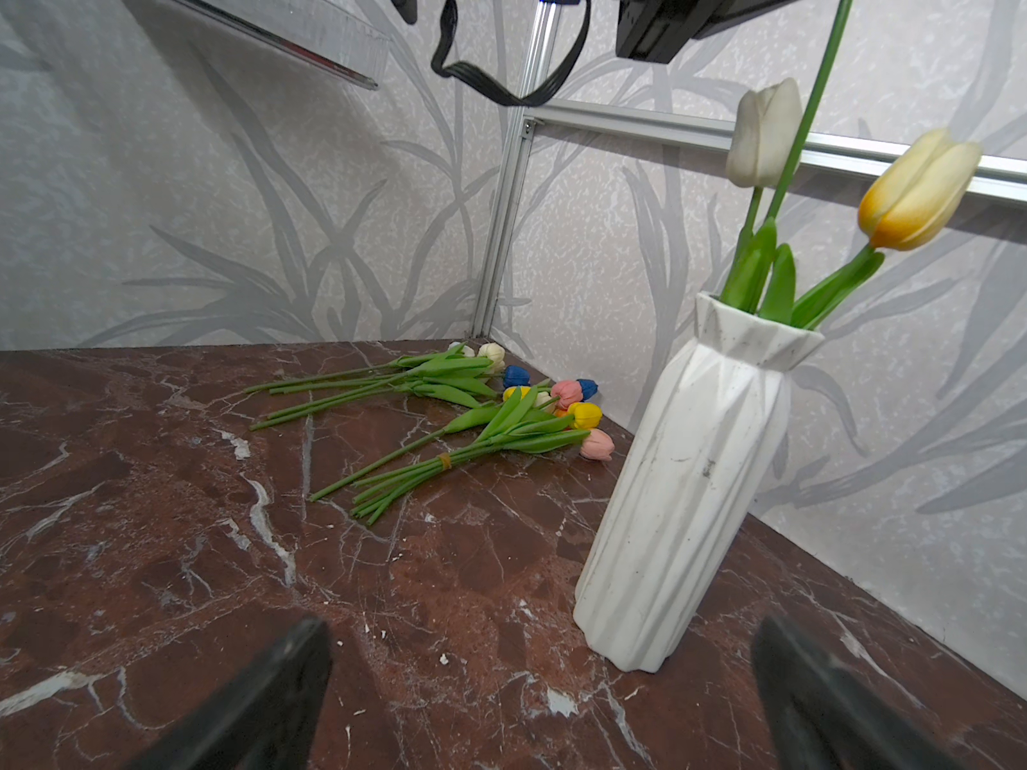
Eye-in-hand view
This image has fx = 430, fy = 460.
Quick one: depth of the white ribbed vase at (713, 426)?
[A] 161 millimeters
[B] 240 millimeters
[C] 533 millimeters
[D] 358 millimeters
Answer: B
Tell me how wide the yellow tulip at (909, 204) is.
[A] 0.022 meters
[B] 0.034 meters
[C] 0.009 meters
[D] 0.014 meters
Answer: B
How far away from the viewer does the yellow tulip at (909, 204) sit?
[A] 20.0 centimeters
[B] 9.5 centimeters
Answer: A
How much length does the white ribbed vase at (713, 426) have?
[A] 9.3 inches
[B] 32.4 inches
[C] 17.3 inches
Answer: A
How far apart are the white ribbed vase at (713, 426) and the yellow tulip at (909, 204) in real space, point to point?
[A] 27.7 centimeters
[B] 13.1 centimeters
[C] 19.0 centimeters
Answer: B
